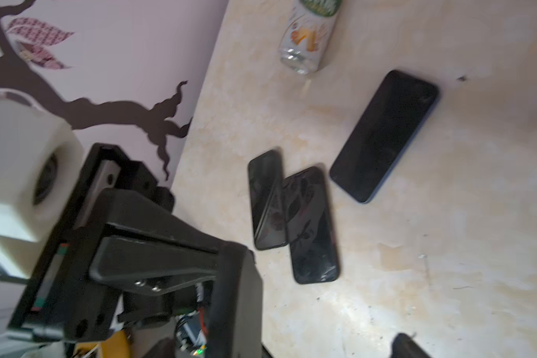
Operator: For the shortest reach from an image edge to the phone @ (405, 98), should the arm enter from the left or right edge?
Robot: right
Operator: If the phone were moved farther out on its current side of the gripper, which way would it go in the image, left or right?
Robot: right
